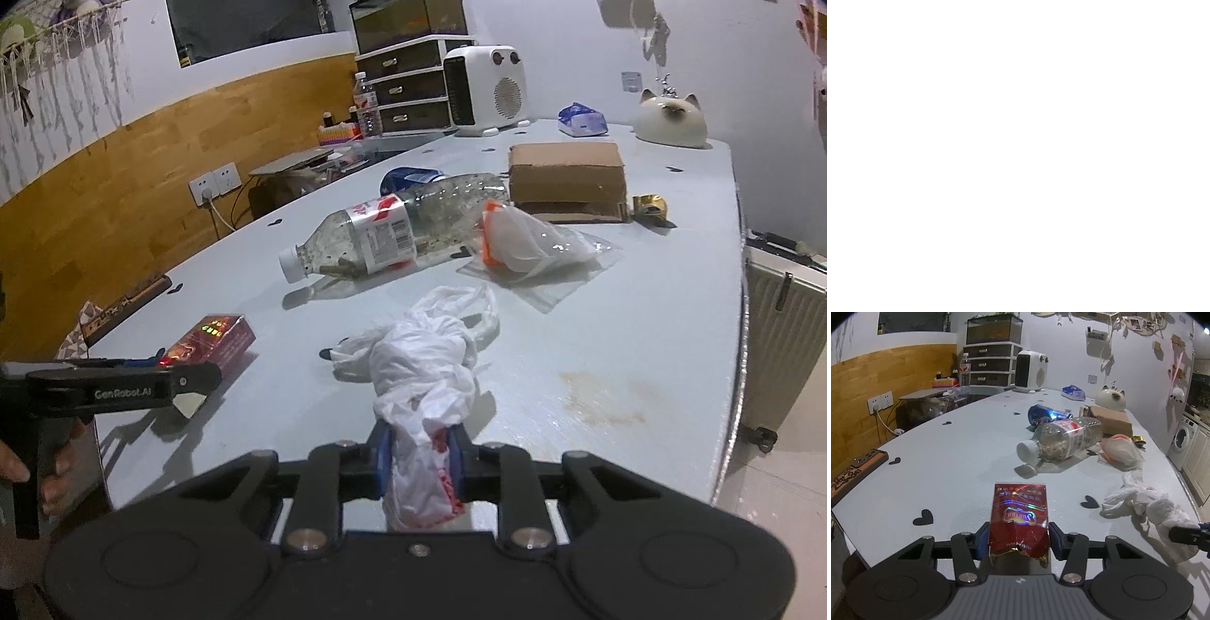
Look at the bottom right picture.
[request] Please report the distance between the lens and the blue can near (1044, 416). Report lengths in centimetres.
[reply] The camera is 37 centimetres from the blue can near (1044, 416).
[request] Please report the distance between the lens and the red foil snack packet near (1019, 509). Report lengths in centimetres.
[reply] The camera is 15 centimetres from the red foil snack packet near (1019, 509).
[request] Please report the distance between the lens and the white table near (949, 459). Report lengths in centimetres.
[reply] The camera is 29 centimetres from the white table near (949, 459).
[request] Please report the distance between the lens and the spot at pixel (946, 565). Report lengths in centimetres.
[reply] The camera is 15 centimetres from the spot at pixel (946, 565).
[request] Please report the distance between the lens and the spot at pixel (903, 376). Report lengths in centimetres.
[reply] The camera is 73 centimetres from the spot at pixel (903, 376).
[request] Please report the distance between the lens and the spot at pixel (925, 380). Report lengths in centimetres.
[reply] The camera is 90 centimetres from the spot at pixel (925, 380).
